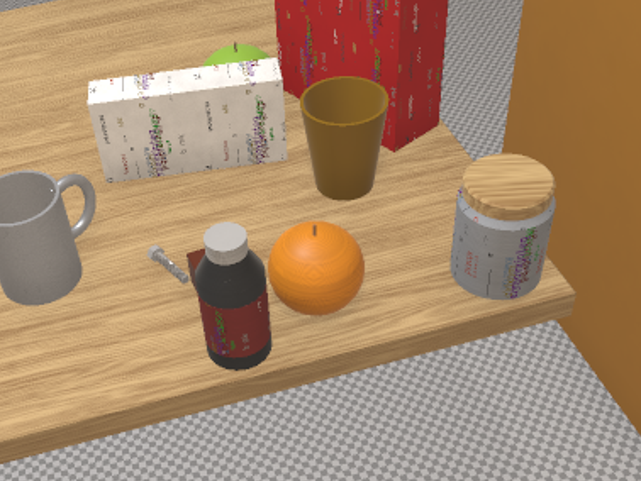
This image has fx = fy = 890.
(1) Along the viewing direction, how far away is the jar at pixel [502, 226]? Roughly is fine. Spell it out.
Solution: Twenty-six inches
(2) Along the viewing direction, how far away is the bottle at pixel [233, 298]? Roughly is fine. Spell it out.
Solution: Twenty-four inches
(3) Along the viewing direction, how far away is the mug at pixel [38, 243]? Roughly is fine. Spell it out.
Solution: Twenty-seven inches
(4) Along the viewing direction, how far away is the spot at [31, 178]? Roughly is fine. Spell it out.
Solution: Twenty-eight inches
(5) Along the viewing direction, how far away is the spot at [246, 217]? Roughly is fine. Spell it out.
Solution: Thirty-one inches
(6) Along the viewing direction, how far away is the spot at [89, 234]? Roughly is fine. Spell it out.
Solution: Thirty-one inches
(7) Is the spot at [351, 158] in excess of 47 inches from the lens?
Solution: Nope
